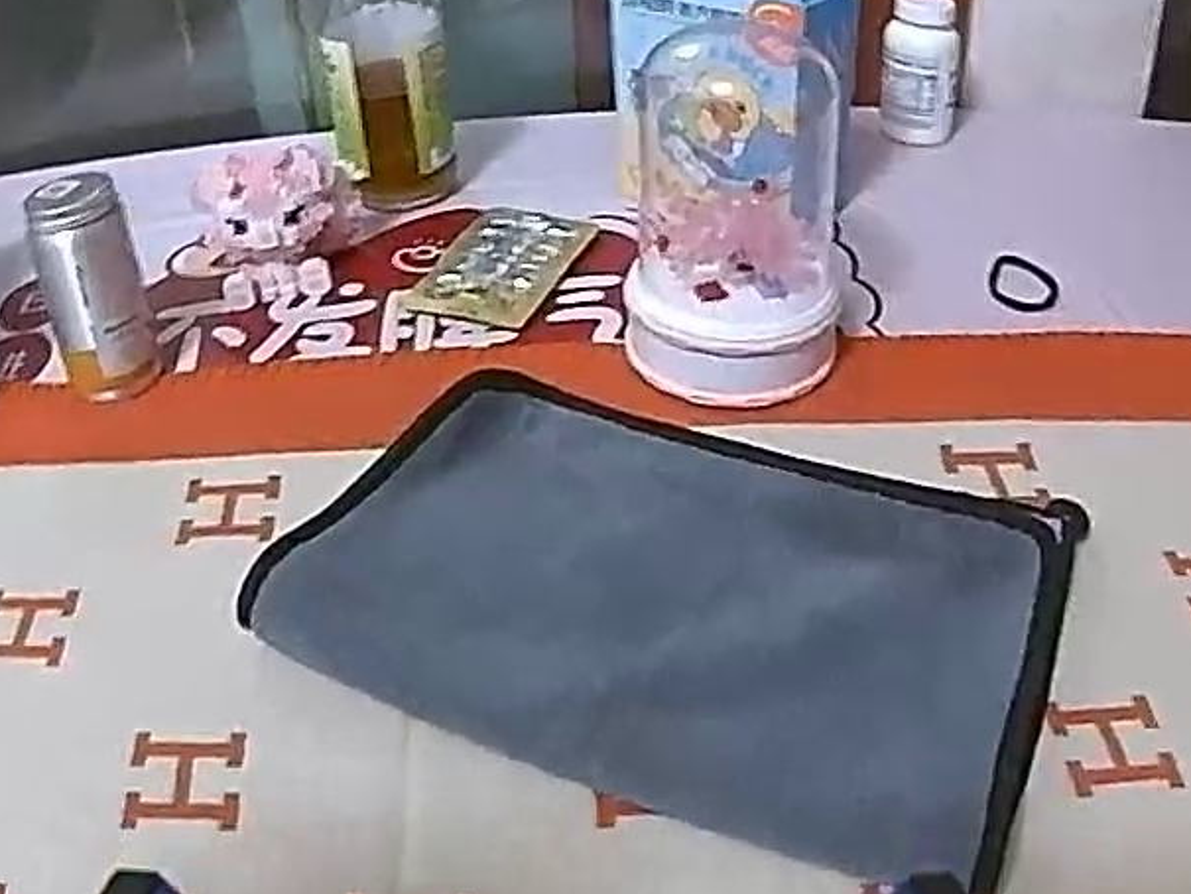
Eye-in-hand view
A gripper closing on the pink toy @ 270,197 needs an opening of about 78 millimetres.
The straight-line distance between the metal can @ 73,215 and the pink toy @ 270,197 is 120 millimetres.
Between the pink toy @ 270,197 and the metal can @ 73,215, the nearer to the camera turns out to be the metal can.
